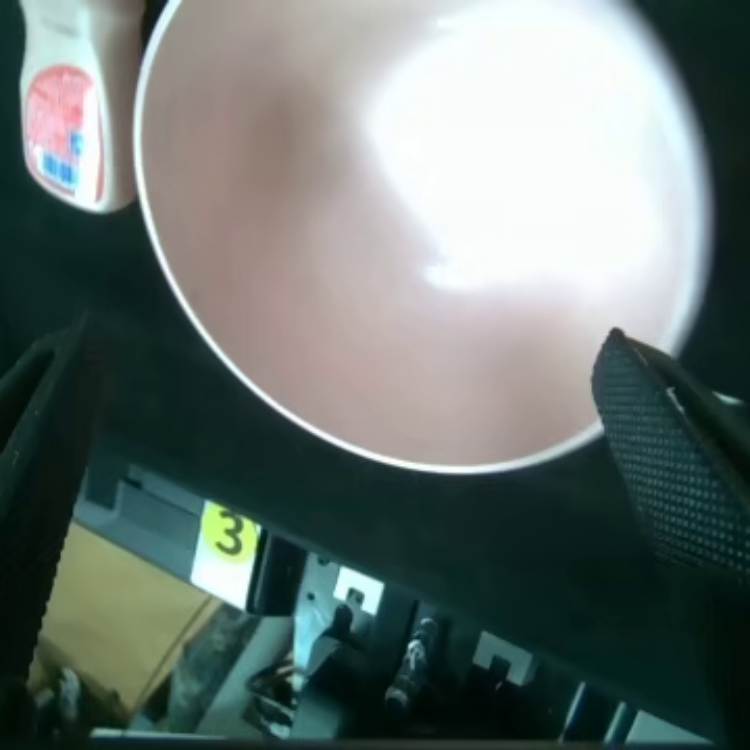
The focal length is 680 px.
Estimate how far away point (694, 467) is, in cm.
9.8
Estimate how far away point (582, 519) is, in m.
0.28
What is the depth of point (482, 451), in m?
0.20
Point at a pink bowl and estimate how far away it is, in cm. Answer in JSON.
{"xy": [421, 173], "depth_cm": 22.7}
